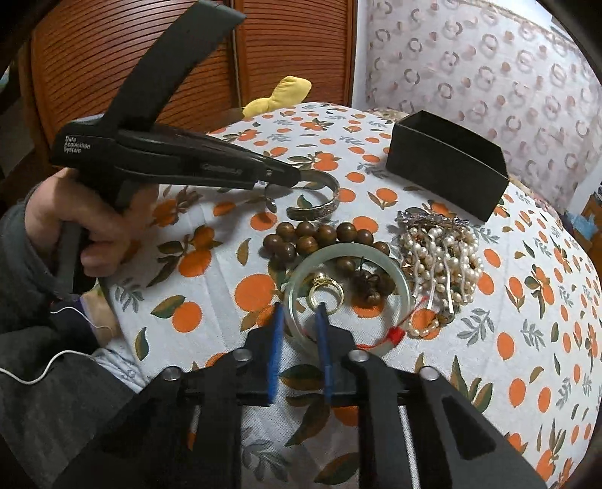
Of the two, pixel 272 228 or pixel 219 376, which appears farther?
pixel 272 228

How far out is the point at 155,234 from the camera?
174 mm

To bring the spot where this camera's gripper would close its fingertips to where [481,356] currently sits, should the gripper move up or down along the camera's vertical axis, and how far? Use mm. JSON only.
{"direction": "down", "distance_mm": 30}

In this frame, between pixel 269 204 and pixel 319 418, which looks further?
pixel 269 204

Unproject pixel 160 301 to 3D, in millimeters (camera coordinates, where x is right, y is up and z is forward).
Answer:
(-94, -32, 134)

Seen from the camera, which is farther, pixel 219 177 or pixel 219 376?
pixel 219 177

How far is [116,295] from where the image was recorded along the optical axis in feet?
0.441

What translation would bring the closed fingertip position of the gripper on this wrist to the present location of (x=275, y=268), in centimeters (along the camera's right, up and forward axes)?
(-1.7, 2.7, 2.3)

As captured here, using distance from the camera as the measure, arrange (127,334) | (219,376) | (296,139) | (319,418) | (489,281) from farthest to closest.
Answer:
(296,139) → (489,281) → (127,334) → (319,418) → (219,376)

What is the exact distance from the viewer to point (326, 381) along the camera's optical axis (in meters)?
0.071

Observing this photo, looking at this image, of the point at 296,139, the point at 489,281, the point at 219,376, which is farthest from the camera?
the point at 296,139

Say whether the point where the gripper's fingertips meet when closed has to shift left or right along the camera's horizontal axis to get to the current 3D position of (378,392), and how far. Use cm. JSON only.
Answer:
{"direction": "right", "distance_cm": 2.4}

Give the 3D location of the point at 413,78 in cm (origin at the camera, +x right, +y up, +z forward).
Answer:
(99.3, 153.4, 139.9)

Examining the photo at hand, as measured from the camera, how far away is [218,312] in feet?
0.430

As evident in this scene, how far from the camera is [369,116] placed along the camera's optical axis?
0.369m

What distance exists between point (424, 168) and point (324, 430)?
23.3 centimetres

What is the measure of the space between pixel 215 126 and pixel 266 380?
592mm

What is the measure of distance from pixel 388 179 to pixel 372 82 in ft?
7.320

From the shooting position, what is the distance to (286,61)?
72.6 cm

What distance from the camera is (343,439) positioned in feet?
0.281

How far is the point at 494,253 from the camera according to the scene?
156 millimetres

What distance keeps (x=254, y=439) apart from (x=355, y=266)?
116mm

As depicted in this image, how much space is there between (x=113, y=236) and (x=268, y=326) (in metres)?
0.116

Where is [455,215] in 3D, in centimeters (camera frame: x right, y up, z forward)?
(15.2, 3.8, 18.7)

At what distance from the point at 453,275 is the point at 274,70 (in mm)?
984

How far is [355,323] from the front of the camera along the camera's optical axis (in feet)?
0.415

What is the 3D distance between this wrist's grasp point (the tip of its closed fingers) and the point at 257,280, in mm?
38
